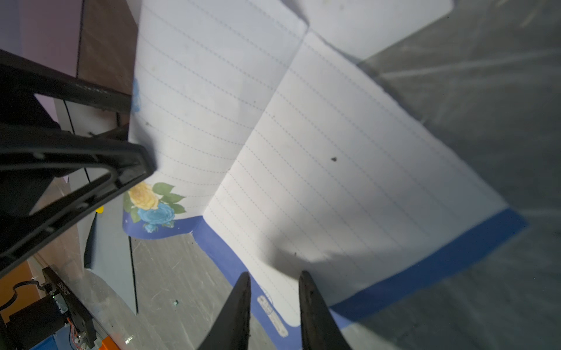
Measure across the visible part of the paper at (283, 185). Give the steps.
Physical size ≈ 13.7 cm
Endpoints: (136, 60), (409, 293)
Apparent size = √((409 - 136)² + (293 - 60)²) = 359 px
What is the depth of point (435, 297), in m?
0.071
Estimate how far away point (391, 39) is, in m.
0.061
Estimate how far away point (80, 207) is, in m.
0.091
